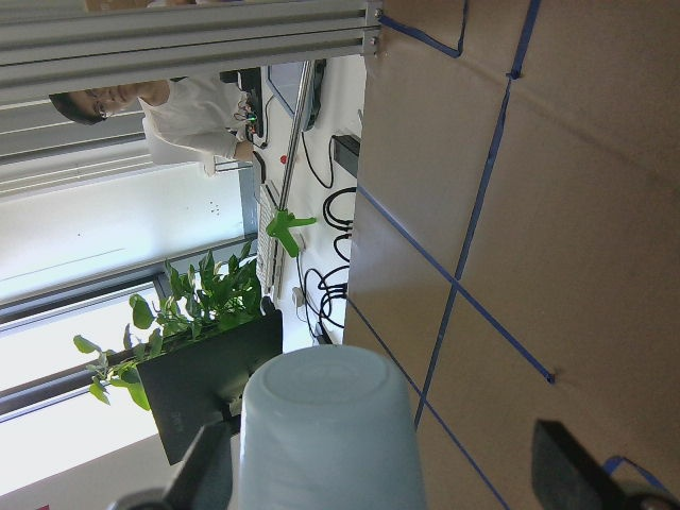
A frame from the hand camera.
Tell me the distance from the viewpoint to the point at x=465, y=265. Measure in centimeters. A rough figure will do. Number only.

57

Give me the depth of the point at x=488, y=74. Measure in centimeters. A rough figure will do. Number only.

46

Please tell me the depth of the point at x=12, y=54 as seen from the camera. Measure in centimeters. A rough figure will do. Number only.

42

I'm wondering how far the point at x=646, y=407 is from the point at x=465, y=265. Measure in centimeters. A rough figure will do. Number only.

23

